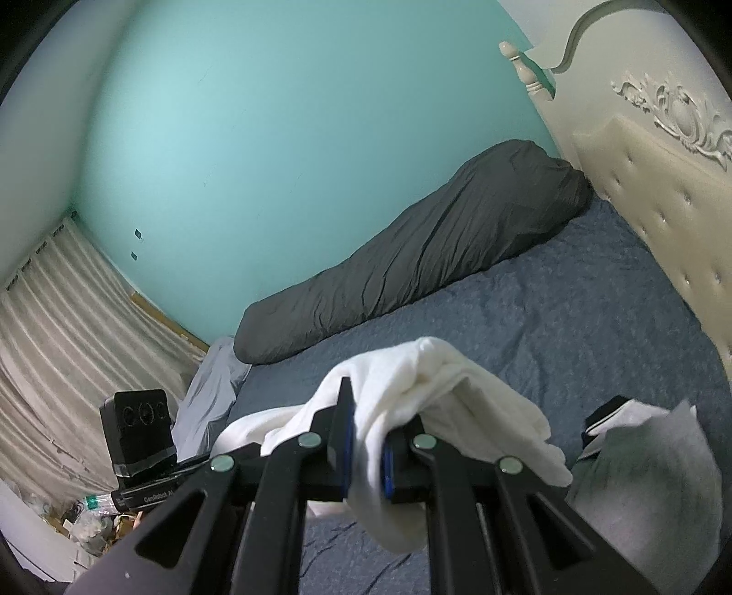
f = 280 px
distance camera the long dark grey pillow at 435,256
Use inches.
Looks like 36.9 inches.
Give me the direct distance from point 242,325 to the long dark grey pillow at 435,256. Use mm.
Estimated: 1189 millimetres.
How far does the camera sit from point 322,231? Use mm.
I'd estimate 1280 millimetres.
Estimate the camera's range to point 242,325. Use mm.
Roughly 1589 millimetres.
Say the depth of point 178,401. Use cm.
Somewhere near 198.4 centimetres.
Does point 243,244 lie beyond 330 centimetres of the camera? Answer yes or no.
no
